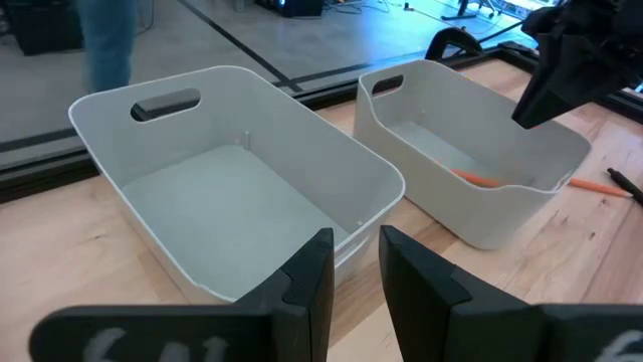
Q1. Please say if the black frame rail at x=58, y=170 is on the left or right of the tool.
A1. It's left for the black frame rail at x=58, y=170.

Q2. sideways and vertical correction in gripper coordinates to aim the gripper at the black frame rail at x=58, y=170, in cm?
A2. Shift 22.0 cm left and 2.1 cm down.

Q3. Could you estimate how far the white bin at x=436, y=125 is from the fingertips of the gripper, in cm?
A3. 32.8 cm away.

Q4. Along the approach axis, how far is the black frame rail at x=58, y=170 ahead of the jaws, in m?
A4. 0.145 m forward.

